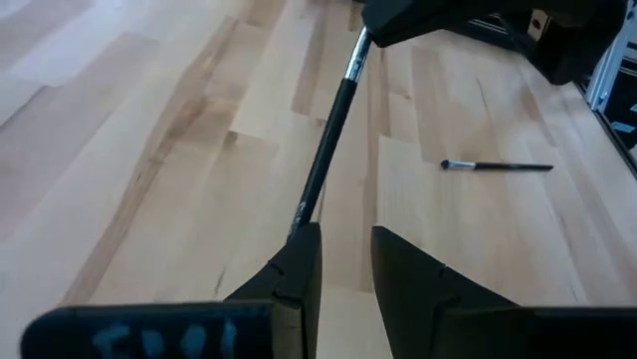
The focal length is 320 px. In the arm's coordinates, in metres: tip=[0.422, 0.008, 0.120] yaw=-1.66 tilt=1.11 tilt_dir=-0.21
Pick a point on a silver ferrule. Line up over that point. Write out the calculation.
Silver ferrule: pixel (361, 49)
Spot straight below the gripper: (295, 336)
Error right in the image: about -0.006 m, after correcting for the viewing angle (in raw pixels, the point is right of the landing spot)
Error up in the image: about 0.054 m
Image right, in the arm's axes = (cos(yaw), sin(yaw)) = (cos(-1.66), sin(-1.66)) = (-0.089, -0.996)
Image up, in the arm's axes = (-sin(yaw), cos(yaw)) = (0.996, -0.089)
Move = error right * image right + error up * image up = -0.006 * (-0.089, -0.996) + 0.054 * (0.996, -0.089) = (0.054, 0.001) m
Target = tip + move = (0.422, 0.008) + (0.054, 0.001) = (0.476, 0.009) m
Length of the move = sqrt(0.054^2 + 0.001^2) = 0.054 m
Lined up before moving (within 0.02 m)? 0.054 >= 0.02, so no
